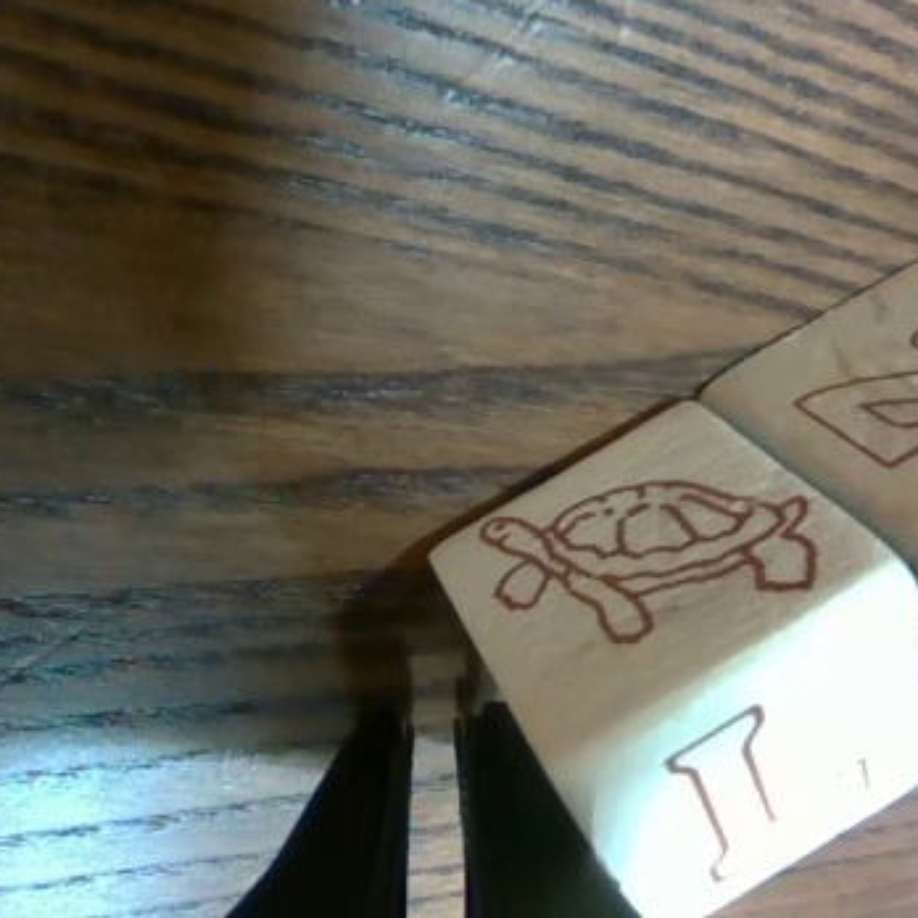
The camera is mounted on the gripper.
With the gripper as reference, the turtle block at column 687, row 610 sits to the right.
Distance from the claw tips to the turtle drawing at column 666, row 534 is estimated at 3.9 cm.
The turtle block at column 687, row 610 is at a depth of 7.1 cm.
